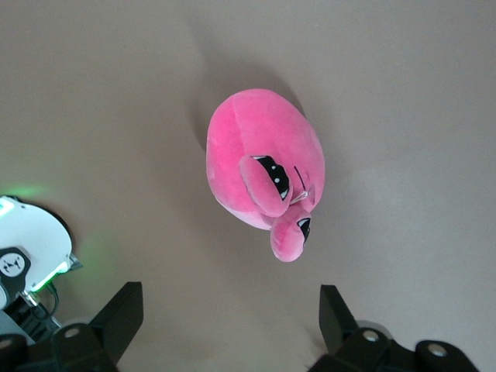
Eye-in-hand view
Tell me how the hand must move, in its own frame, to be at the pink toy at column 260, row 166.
right 1.9cm; up 7.3cm; forward 12.3cm
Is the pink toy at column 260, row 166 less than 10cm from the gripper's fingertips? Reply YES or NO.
NO
